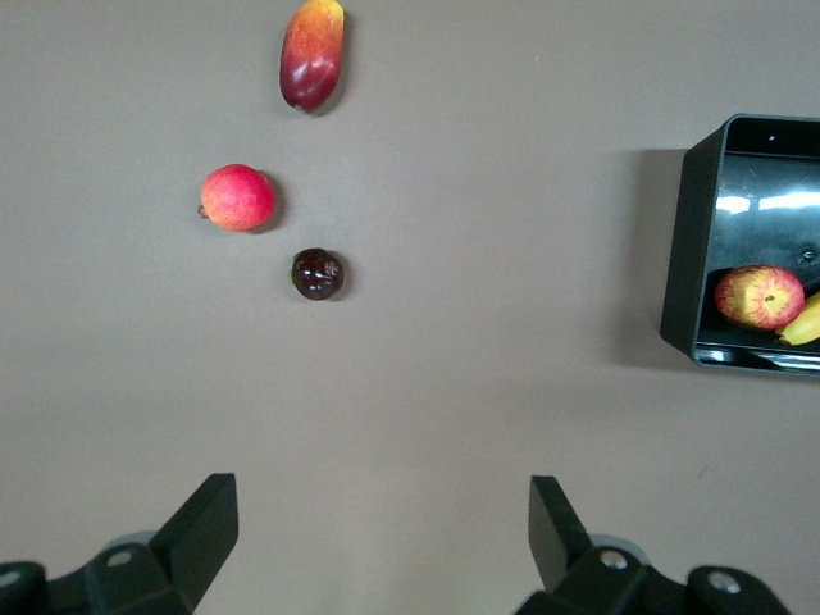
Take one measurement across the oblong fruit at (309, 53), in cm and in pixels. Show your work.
Actual span ≈ 6.2 cm
Edge pixels: (282, 51), (340, 57)
Span in pixels = √((340 − 282)² + (57 − 51)²) = 58 px
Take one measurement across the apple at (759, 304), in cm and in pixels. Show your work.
Actual span ≈ 6.5 cm
Edge pixels: (759, 265), (759, 328)
Span in pixels = 328 − 265 = 63 px
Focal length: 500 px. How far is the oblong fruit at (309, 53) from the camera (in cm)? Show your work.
Depth = focal length × actual span / span in pixels = 500 × 6.2 / 58 = 53.4 cm
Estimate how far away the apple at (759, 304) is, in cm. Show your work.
Depth = focal length × actual span / span in pixels = 500 × 6.5 / 63 = 51.6 cm
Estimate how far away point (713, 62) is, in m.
0.55
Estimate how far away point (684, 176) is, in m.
0.55
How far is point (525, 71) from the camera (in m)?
0.57
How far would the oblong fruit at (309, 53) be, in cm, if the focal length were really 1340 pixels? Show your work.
Depth = focal length × actual span / span in pixels = 1340 × 6.2 / 58 = 143.2 cm
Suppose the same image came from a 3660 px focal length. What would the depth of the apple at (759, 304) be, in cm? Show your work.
Depth = focal length × actual span / span in pixels = 3660 × 6.5 / 63 = 377.6 cm
